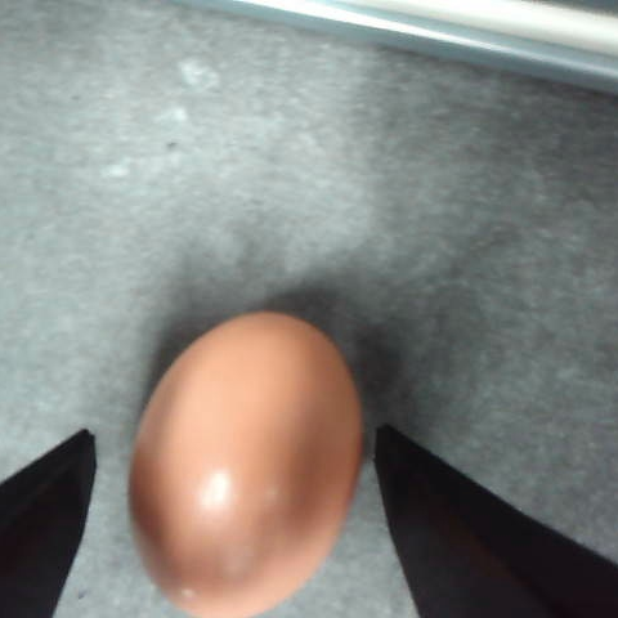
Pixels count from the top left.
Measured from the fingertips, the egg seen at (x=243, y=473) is 2.3 centimeters away.
